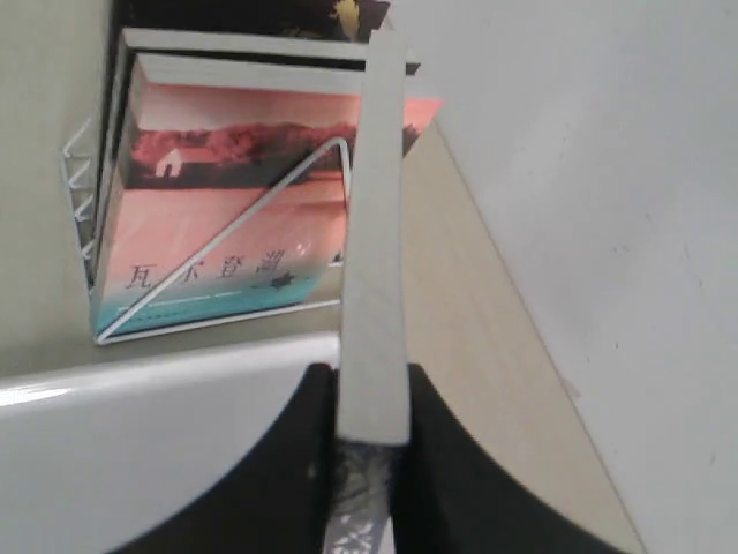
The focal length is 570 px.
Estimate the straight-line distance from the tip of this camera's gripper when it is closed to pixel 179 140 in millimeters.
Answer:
161

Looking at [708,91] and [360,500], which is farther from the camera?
[708,91]

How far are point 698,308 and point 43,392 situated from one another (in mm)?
418

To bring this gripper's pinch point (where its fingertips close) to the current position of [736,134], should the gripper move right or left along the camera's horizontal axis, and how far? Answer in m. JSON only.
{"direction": "right", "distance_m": 0.240}

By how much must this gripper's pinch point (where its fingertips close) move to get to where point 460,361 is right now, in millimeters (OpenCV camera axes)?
(77, 57, 346)

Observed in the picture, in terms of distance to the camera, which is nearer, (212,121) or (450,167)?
(212,121)

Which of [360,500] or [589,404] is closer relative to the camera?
[360,500]

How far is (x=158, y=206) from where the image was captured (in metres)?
0.268

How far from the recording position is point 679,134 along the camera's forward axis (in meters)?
0.406

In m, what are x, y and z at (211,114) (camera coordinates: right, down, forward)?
(-0.063, -0.056, 0.231)

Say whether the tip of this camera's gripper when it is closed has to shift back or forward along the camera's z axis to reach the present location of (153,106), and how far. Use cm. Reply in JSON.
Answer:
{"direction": "forward", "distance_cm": 9.8}

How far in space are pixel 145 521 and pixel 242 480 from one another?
0.276m

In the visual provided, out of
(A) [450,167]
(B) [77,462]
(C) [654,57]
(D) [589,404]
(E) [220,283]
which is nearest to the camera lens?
(B) [77,462]

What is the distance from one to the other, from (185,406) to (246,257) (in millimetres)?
99

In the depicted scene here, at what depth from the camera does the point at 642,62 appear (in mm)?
431

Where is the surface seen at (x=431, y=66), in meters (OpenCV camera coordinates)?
(0.076, -0.221, 0.672)

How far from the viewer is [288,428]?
0.089 meters

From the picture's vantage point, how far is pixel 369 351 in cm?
9.4

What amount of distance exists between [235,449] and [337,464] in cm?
28.2

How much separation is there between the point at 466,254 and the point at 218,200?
0.319 m

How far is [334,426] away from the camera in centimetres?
8.9

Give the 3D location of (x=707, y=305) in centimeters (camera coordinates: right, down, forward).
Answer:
(23.1, 3.5, 39.0)

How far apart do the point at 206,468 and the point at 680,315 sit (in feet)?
1.095

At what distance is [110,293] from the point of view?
0.317m

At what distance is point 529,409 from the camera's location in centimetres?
46.7

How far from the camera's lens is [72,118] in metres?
0.445

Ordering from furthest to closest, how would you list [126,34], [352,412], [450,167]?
[450,167] > [126,34] > [352,412]
